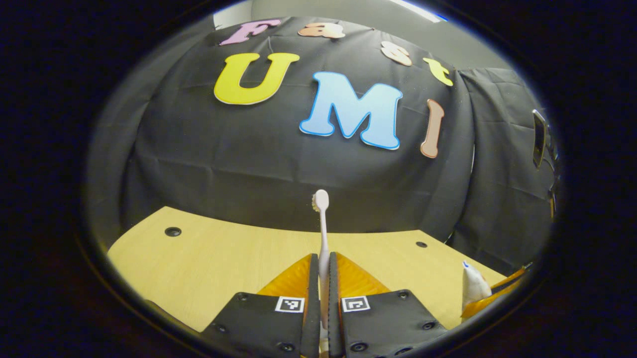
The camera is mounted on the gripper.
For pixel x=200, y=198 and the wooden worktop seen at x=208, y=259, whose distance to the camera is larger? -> pixel x=200, y=198
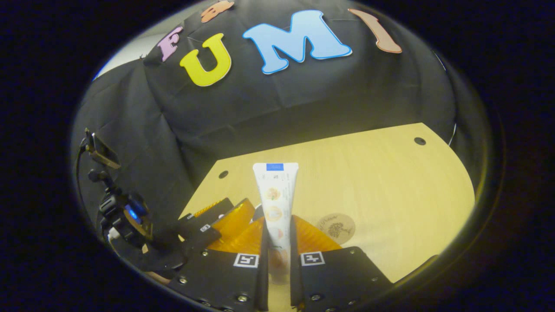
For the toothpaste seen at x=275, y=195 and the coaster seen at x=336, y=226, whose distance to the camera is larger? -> coaster
